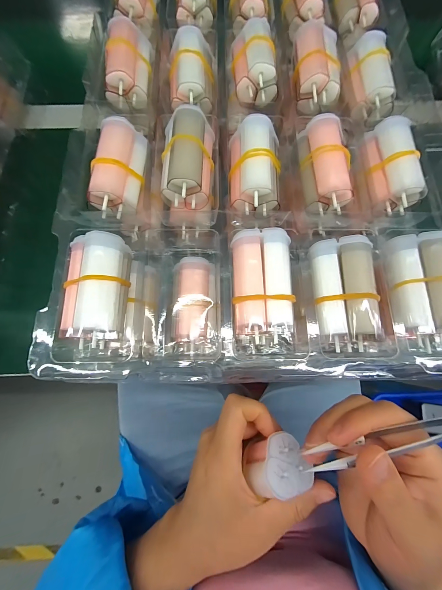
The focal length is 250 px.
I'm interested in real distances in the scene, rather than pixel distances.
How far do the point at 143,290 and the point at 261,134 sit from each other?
0.147 meters

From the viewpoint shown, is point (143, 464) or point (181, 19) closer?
point (181, 19)

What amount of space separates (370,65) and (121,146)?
0.216m

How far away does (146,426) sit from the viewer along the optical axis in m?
0.367

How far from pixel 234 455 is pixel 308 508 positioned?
60 mm

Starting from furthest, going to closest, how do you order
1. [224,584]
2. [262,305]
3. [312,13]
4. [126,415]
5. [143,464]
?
[126,415] > [143,464] > [312,13] > [224,584] > [262,305]

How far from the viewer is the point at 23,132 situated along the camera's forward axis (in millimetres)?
299

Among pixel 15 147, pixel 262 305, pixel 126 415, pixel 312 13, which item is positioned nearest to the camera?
pixel 262 305

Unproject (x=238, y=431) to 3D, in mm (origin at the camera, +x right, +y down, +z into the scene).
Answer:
(12, 94, 169)

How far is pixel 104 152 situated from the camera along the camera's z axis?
171 millimetres

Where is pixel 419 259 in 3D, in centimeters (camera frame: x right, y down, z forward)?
(12.5, -2.2, 15.4)

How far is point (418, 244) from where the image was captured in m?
0.156

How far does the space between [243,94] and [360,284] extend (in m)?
0.183

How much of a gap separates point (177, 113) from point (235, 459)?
0.248 meters

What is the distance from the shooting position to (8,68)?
27.8 cm

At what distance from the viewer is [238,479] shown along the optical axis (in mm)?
163

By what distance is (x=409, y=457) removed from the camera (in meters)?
0.147

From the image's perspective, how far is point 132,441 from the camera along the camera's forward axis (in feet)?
1.186

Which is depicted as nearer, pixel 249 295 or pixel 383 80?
pixel 249 295

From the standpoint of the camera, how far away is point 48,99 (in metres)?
0.321

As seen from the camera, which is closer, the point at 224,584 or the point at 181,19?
the point at 224,584

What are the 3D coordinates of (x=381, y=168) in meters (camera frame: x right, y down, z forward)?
(0.119, -0.094, 0.183)

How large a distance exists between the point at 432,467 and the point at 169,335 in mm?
182
